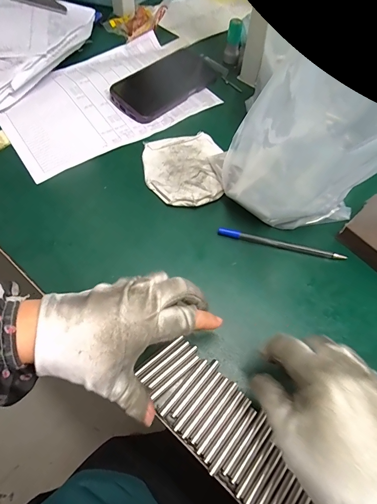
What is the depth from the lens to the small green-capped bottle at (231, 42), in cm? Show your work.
Opposite edges: (236, 18), (229, 65)
Physical size across the view ~ 7.7 cm
Size in the image = sqrt((236 - 229)**2 + (65 - 18)**2) = 48 px
Focal length ~ 320 px
Depth = focal length * physical size / size in the image = 320 * 7.7 / 48 = 51.3 cm
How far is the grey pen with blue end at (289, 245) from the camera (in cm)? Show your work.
Opposite edges: (217, 231), (346, 259)
Physical size across the view ~ 14.8 cm
Size in the image = sqrt((346 - 217)**2 + (259 - 231)**2) = 132 px
Depth = focal length * physical size / size in the image = 320 * 14.8 / 132 = 35.9 cm
